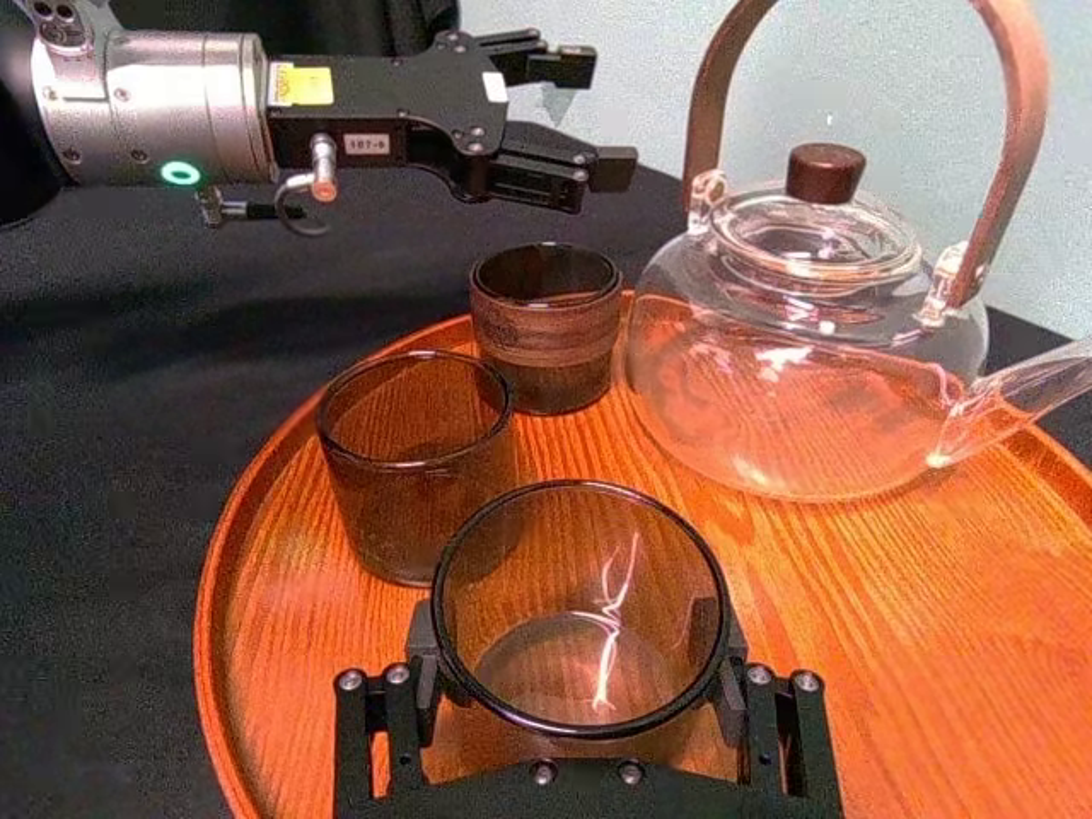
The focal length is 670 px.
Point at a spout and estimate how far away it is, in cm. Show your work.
Location: (1002, 401)
Edges: (997, 374), (1023, 426)
Apparent size = sqrt((1023 - 997)**2 + (426 - 374)**2) = 58 px
Physical size ~ 2.1 cm
Depth = focal length * physical size / apparent size = 670 * 2.1 / 58 = 24.3 cm
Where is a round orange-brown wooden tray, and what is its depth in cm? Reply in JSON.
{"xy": [934, 598], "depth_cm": 23.0}
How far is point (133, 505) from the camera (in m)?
0.280
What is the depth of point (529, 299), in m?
0.347
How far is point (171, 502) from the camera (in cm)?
28.2
